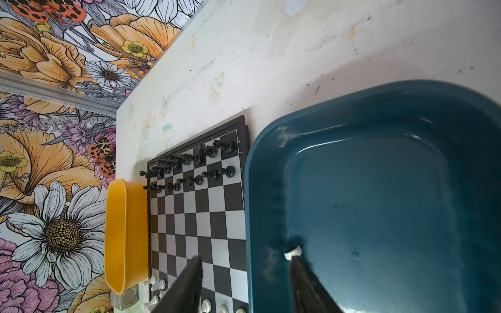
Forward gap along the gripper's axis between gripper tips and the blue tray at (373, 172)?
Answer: Approx. 8.0 cm.
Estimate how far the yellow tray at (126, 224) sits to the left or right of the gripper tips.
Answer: Approximately 25.9 cm left.
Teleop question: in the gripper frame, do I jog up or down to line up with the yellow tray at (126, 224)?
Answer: Go down.
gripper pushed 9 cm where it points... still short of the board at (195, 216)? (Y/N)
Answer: Y
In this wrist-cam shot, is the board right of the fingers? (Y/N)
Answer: N
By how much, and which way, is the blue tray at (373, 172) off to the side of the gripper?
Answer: Looks like 12.1 cm right.
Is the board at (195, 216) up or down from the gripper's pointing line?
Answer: It's down in the gripper's frame.
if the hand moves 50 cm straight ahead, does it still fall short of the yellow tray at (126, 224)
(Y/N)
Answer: N
